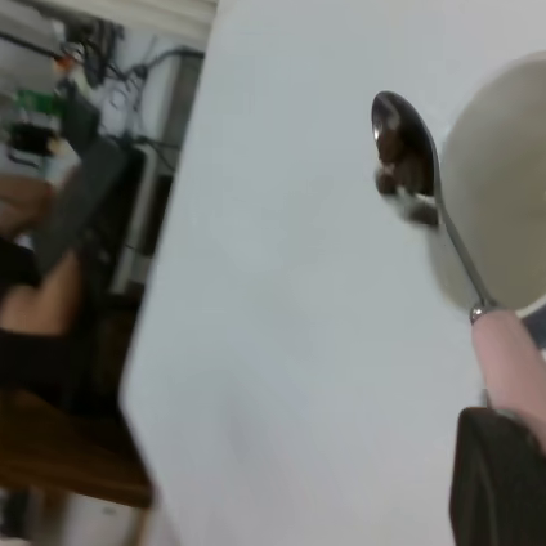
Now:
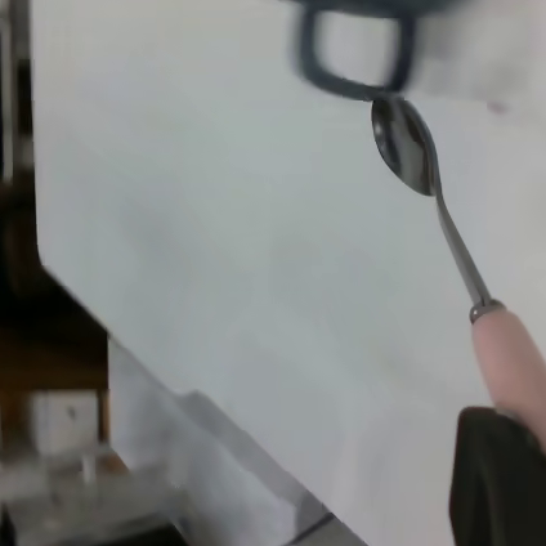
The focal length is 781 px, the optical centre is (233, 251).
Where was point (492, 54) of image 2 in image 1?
out of view
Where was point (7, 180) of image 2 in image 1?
[116, 292]
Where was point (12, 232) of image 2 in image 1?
[108, 332]
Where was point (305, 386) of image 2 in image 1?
out of view
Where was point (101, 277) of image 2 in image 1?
[183, 455]
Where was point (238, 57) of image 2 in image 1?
[396, 295]
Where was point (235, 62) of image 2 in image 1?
[390, 299]
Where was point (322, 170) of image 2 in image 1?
hidden
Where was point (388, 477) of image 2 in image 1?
out of view
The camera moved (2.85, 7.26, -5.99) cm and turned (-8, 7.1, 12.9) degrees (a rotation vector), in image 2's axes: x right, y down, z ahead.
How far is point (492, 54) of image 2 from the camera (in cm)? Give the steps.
Same point in image 1: out of view, so can't triangulate
Depth ≈ 32.3 cm
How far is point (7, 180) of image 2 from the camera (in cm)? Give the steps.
Same point in image 1: (116, 292)
Lens distortion: small
Without the rotation = (116, 292) rotated by (8, -7.1, -12.9) degrees = (15, 220)
Disparity in y = 220 - 180 = 40 px
Pixels from centre = 220 - 251 = -31 px
Depth = (focal length * move down - pixels from centre * move ahead) / disparity = (781 * 7.26 - (-31) * (-5.99)) / 40 = (5670.06 - 185.69) / 40 = 5484.37 / 40 = 137.1 cm
